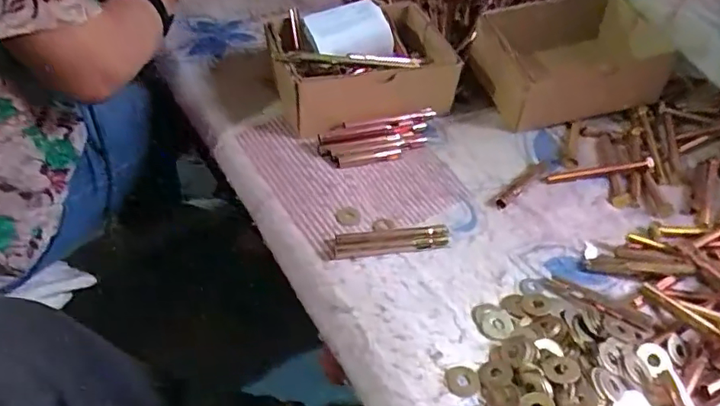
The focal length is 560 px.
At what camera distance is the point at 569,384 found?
39.6 cm

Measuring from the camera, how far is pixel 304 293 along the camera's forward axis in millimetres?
490

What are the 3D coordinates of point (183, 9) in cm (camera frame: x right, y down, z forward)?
(-22.9, -25.0, 73.1)

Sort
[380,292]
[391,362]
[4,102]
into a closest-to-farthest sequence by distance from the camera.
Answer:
[391,362] < [380,292] < [4,102]

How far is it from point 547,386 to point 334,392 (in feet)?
1.864

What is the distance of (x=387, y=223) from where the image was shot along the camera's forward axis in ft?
1.726

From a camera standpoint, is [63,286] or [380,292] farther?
[63,286]

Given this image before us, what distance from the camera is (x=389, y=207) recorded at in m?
0.536

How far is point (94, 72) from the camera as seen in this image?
1.739 ft

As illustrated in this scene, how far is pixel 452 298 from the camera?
47.3 centimetres

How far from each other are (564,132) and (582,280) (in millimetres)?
202

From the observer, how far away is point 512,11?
0.640m

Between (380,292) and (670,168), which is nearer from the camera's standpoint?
(380,292)

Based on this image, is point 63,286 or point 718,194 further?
point 63,286

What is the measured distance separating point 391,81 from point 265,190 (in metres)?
0.170

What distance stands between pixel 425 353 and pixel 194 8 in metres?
0.543

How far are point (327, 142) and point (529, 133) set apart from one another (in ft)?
0.744

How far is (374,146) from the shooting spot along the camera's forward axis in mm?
583

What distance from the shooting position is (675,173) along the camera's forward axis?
0.597 m

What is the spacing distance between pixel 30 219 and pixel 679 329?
0.619 metres

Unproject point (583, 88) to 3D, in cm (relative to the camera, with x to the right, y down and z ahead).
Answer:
(23.4, -12.0, 59.2)

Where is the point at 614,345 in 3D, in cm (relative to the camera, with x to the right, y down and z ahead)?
(19.2, 10.7, 42.6)

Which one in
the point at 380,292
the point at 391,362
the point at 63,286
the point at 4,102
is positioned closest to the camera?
the point at 391,362
